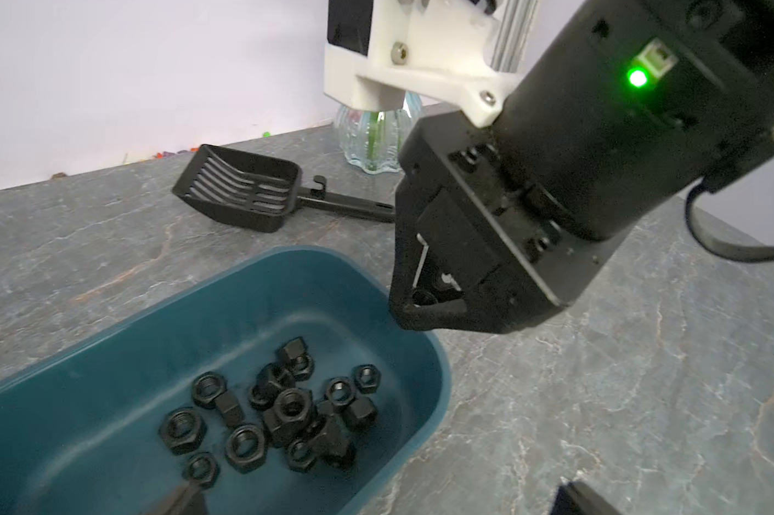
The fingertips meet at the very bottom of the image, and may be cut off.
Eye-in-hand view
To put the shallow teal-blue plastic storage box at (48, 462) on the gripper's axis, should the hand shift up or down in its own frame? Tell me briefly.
Shift down.
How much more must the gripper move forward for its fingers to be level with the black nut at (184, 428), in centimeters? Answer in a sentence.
In the pointing direction, the distance still to close between the jaws and the black nut at (184, 428) is 11.7 cm.
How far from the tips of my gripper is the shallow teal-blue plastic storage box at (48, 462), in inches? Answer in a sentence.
The shallow teal-blue plastic storage box at (48, 462) lies roughly 9.1 in from the fingertips.
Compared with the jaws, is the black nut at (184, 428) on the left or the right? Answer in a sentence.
Horizontally, the black nut at (184, 428) is offset from the gripper to the left.
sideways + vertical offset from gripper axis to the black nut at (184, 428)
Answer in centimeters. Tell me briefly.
Go 12.4 cm to the left and 9.7 cm down.
